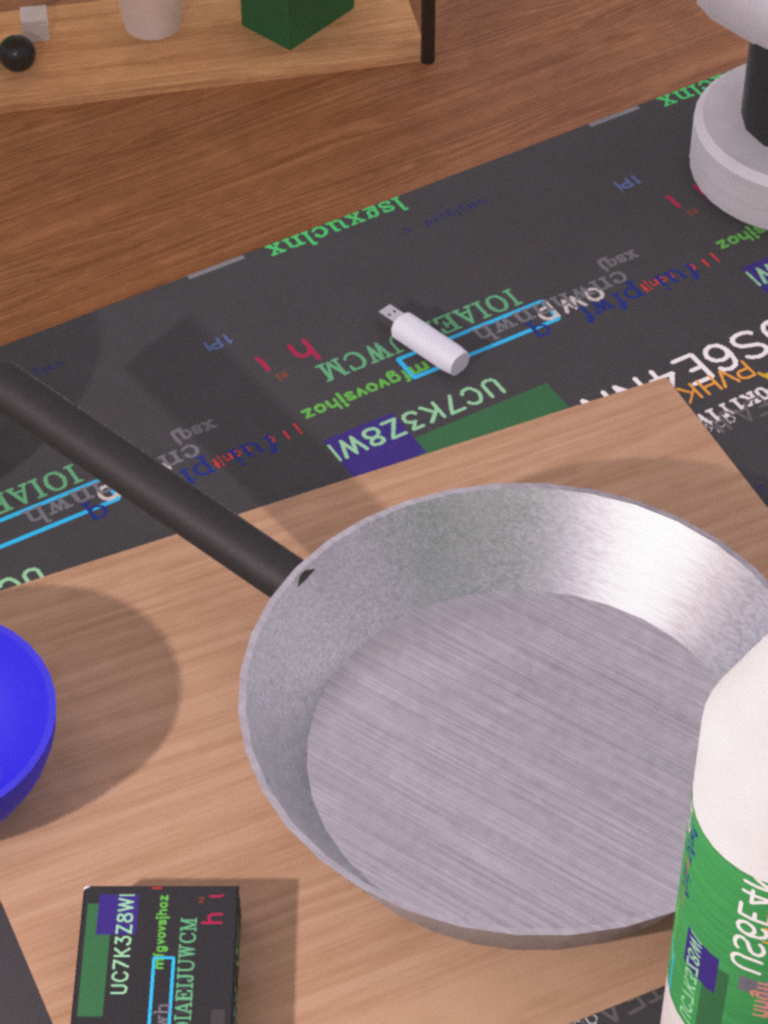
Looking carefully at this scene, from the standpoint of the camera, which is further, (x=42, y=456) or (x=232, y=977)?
(x=42, y=456)

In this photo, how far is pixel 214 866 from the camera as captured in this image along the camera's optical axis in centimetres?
104.7

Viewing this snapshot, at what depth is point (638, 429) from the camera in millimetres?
1223

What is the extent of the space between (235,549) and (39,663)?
0.333 ft

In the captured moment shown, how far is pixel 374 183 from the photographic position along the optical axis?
2620 millimetres

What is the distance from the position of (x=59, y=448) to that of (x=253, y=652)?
0.462 ft

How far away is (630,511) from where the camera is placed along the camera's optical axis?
1.13m

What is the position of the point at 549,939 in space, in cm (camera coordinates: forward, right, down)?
(98.3, 6.3, 16.3)

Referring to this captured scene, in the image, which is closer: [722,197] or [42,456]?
[42,456]

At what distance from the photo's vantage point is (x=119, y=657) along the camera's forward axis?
3.689 ft

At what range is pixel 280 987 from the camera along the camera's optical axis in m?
1.01

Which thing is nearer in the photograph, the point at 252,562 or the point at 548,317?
the point at 252,562

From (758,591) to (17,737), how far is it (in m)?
0.32

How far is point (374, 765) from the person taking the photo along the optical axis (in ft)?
3.54

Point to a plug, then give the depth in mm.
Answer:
(425, 340), 1250 mm

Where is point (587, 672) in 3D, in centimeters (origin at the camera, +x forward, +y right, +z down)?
(111.3, 8.8, 6.9)

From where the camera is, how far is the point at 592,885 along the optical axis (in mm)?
1035

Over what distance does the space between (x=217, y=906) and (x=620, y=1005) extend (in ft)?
0.53
